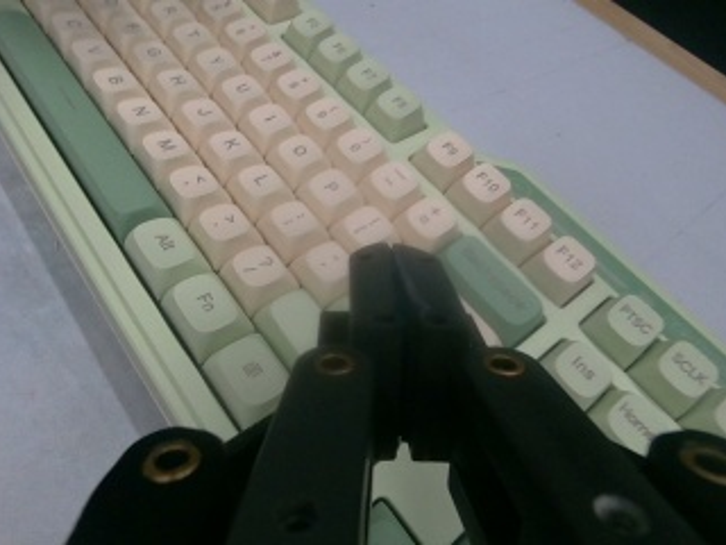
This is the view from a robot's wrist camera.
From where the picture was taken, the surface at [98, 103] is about 17 cm away.
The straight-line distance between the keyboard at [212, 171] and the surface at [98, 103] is 5 cm.
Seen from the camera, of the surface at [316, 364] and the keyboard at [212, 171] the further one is the keyboard at [212, 171].
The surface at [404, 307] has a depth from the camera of 8 cm.
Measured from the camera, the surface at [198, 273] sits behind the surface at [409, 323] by 6 cm.
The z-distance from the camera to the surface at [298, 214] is 16 cm.
